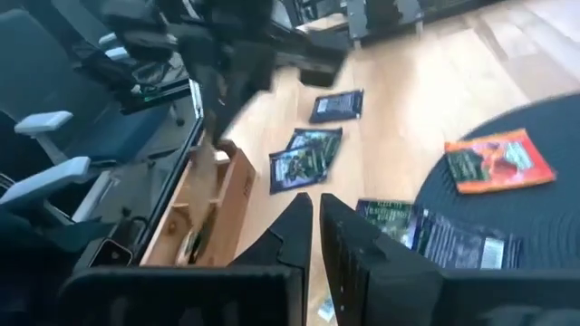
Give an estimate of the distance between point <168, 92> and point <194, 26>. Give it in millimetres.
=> 530 mm or so.
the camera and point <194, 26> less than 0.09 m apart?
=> No.
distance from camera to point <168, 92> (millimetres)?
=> The camera is 700 mm from point <168, 92>.
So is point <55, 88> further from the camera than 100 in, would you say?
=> No.
